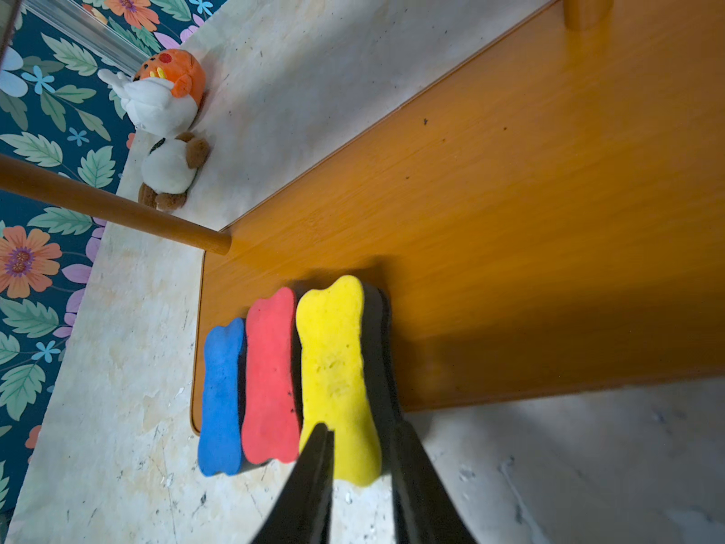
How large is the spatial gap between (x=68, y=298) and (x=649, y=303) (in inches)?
29.23

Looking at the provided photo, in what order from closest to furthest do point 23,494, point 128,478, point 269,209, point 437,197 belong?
point 437,197, point 269,209, point 128,478, point 23,494

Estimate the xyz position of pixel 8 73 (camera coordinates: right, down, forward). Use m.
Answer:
(-0.561, -0.292, 0.454)

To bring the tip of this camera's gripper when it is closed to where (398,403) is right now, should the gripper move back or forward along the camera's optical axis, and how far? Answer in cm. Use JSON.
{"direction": "forward", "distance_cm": 2.8}

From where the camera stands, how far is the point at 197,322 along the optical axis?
22.7 centimetres

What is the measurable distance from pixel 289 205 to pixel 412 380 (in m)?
0.13

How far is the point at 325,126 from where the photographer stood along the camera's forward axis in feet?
0.68

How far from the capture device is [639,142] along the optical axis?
0.10 metres

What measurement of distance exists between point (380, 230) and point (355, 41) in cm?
14.7

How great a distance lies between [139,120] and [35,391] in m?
0.48

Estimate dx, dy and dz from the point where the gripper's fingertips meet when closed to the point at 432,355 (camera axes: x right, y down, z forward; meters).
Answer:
(0.030, -0.018, 0.026)

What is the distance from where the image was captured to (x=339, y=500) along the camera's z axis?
13.9cm

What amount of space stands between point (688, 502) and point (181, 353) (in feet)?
0.95

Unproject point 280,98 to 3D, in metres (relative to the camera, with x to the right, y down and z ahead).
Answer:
(-0.070, -0.138, 0.254)

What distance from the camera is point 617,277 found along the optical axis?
9.6cm

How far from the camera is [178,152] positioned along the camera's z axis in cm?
30.2

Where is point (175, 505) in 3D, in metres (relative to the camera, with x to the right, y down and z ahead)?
(-0.130, 0.149, 0.208)

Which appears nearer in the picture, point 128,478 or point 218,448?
point 218,448

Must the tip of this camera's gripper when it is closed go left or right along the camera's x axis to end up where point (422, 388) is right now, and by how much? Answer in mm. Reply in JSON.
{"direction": "right", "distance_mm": 26}

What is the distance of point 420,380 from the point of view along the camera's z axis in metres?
0.12

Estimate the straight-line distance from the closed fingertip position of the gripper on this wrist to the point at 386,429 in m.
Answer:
0.02

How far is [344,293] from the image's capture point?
12.7cm

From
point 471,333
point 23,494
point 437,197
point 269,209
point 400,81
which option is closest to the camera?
point 471,333

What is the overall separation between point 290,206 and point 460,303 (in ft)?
0.41

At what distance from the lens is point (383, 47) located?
19.3cm

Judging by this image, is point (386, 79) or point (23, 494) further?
point (23, 494)

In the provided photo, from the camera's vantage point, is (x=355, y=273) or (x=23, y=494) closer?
(x=355, y=273)
